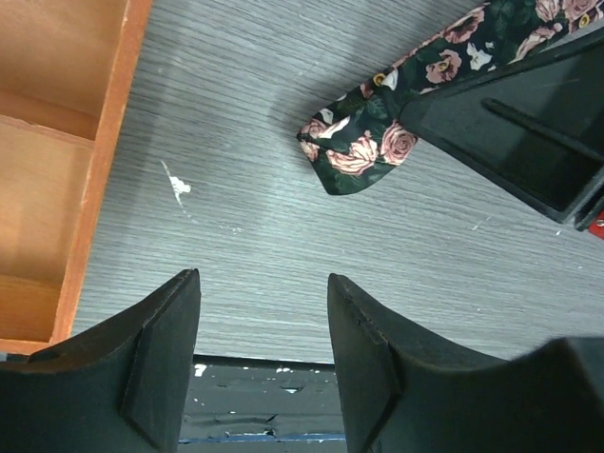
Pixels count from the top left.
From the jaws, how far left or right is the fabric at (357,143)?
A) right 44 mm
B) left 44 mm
A
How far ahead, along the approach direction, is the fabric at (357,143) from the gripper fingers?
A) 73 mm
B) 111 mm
A
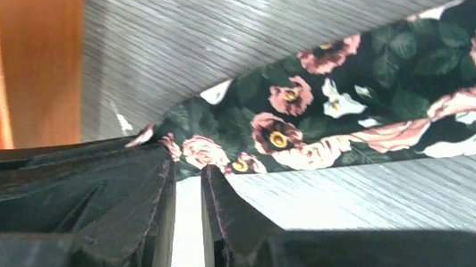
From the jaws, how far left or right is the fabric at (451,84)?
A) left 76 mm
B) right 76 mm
B
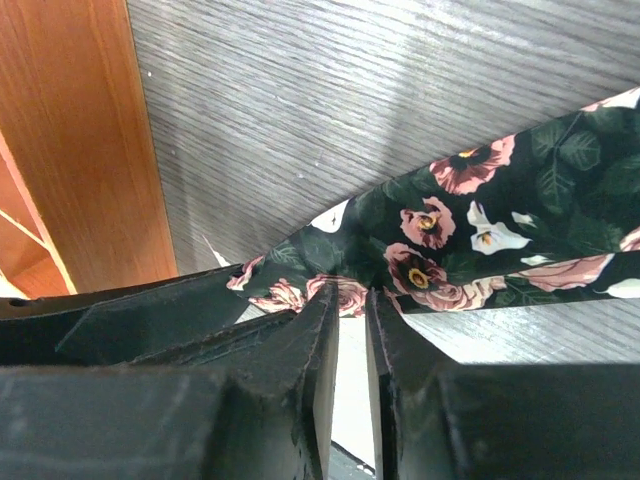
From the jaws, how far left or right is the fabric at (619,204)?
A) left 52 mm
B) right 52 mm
B
